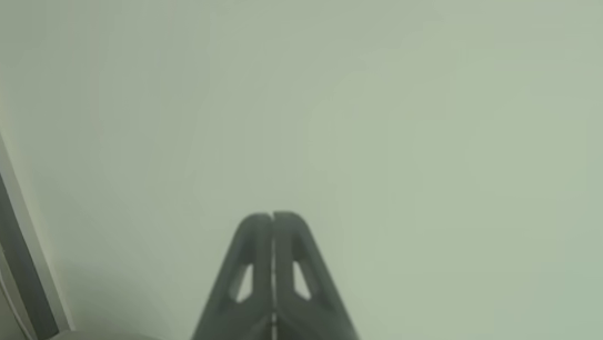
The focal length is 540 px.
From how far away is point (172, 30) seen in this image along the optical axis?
27.48 inches

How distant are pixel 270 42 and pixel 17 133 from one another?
39.7 cm

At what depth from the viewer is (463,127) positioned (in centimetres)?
75.3

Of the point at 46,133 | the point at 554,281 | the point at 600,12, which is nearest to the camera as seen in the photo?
the point at 600,12

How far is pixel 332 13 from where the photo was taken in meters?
0.684

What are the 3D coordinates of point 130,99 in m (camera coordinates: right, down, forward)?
(-0.233, -0.098, 0.745)

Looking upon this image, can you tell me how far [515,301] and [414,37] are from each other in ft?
1.557

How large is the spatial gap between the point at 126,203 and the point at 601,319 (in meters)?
0.791

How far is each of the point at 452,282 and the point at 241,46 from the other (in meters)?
0.499

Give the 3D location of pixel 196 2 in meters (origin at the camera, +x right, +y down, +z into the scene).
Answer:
(-0.130, -0.209, 0.681)

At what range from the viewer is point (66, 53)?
717 millimetres

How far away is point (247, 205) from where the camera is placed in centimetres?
81.9

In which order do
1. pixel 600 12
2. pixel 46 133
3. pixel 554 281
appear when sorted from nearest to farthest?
pixel 600 12 → pixel 46 133 → pixel 554 281

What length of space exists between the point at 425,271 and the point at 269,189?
28.7 centimetres

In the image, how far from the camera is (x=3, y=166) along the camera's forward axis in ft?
2.602

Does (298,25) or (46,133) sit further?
(46,133)

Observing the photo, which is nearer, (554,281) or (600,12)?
(600,12)

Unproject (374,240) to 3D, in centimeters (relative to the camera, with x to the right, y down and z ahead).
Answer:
(11.6, 10.9, 84.3)

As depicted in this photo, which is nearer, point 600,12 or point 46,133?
point 600,12

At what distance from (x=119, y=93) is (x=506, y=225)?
1.954 feet

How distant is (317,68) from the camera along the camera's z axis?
2.356ft

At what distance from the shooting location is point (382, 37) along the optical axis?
697 mm

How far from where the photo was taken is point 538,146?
765 mm
